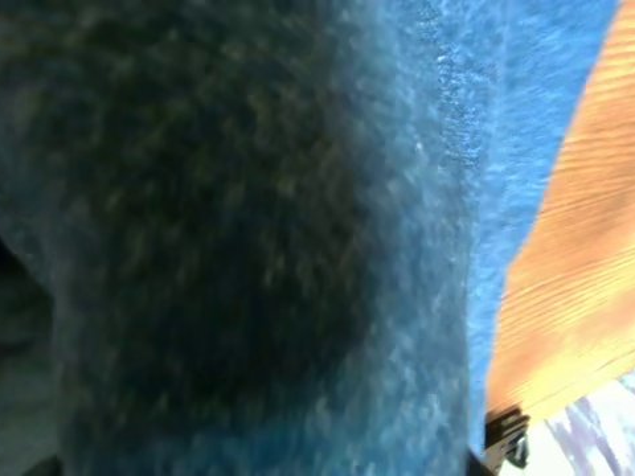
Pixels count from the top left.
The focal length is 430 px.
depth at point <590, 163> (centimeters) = 43
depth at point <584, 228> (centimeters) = 48
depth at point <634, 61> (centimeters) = 40
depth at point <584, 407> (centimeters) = 78
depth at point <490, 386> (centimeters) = 52
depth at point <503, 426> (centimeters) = 57
